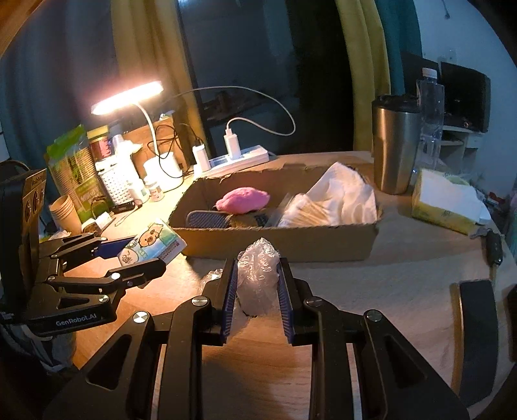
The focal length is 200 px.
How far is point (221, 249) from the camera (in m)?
0.242
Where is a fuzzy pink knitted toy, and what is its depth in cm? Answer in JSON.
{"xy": [241, 200], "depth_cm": 24.6}
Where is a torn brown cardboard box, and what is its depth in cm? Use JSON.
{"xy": [349, 242], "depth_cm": 19.0}
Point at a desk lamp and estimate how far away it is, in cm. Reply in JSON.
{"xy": [162, 168], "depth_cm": 46.1}
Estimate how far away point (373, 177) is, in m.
0.348
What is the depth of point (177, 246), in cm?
16.9
